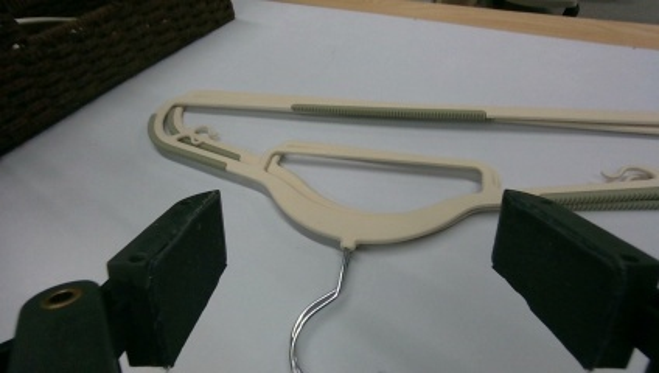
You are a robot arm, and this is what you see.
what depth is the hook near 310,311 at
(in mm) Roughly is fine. 175 mm
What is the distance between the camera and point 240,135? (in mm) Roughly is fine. 282 mm
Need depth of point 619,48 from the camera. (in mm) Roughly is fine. 286 mm
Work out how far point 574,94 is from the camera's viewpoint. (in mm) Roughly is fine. 257 mm
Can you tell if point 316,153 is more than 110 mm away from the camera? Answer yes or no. Yes
